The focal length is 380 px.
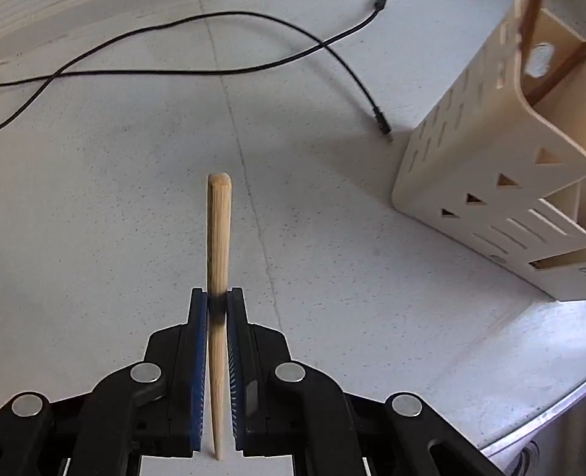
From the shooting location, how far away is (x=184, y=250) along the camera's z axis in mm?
275

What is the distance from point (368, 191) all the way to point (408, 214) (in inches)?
1.42

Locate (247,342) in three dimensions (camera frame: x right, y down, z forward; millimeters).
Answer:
(-11, 27, 96)

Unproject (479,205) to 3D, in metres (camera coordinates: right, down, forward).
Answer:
(0.119, -0.017, 0.218)

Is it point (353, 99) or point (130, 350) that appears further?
point (353, 99)

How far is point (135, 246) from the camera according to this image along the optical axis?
10.72 inches

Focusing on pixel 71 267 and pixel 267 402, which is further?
pixel 71 267

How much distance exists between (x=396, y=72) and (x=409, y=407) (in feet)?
1.02

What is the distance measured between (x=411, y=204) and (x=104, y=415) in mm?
249

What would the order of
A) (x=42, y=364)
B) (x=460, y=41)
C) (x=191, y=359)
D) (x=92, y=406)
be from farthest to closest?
(x=460, y=41) → (x=42, y=364) → (x=191, y=359) → (x=92, y=406)

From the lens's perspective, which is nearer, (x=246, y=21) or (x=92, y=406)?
(x=92, y=406)

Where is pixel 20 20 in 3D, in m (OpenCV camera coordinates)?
(-0.261, -0.218, 0.257)

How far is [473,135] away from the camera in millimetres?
164

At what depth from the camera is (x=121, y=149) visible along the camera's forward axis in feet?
0.93

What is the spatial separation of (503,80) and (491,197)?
8.5cm

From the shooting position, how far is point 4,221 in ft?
0.87

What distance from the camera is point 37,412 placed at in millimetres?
58

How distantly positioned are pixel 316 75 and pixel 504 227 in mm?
197

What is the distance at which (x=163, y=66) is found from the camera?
0.30 m

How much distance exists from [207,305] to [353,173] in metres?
0.21

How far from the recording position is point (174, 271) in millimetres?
272

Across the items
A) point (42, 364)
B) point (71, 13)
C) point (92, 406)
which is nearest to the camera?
point (92, 406)

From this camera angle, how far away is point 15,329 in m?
0.25
